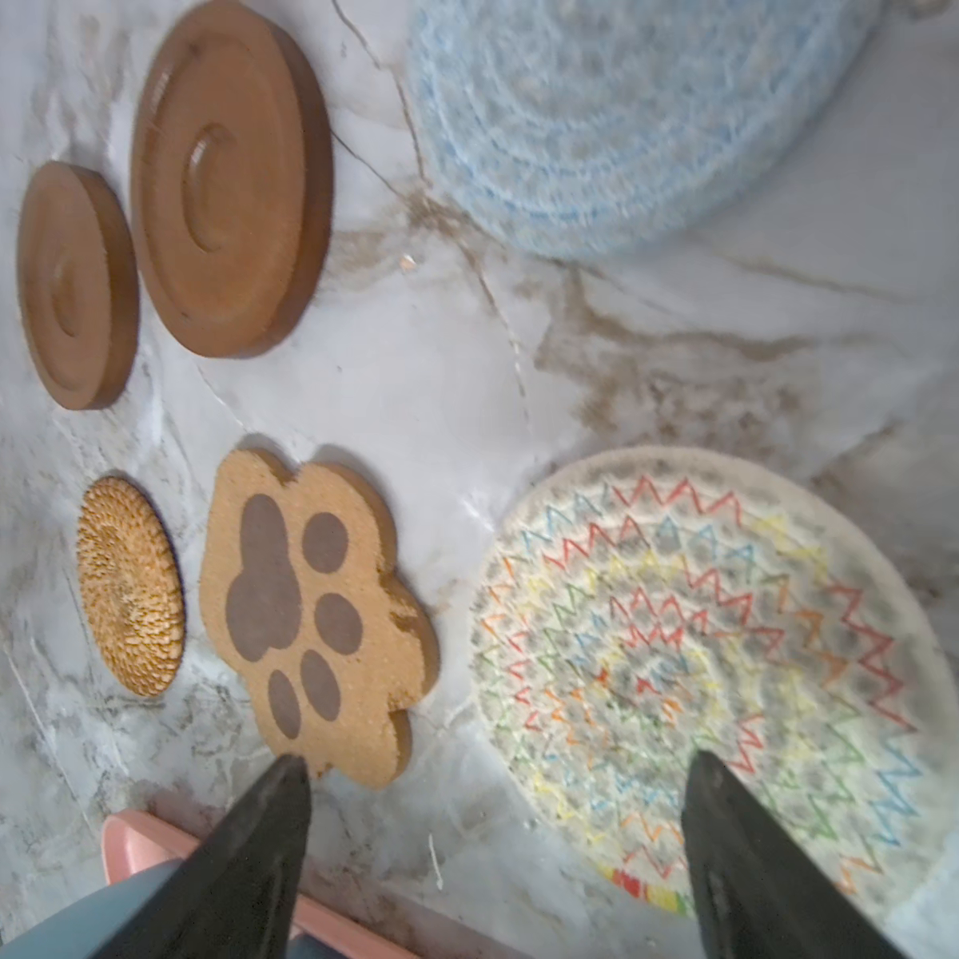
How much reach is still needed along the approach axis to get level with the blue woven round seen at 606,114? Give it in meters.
0.073 m.
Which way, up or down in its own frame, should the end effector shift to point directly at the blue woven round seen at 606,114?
Up.
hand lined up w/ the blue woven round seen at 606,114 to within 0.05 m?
No.
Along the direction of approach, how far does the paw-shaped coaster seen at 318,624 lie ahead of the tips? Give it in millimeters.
85 mm.
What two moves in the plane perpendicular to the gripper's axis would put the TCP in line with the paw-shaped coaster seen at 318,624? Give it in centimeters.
Left: 6.4 cm and down: 4.1 cm.
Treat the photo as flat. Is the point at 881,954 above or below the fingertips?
Below.
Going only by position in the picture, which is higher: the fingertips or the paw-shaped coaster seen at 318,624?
The paw-shaped coaster seen at 318,624.
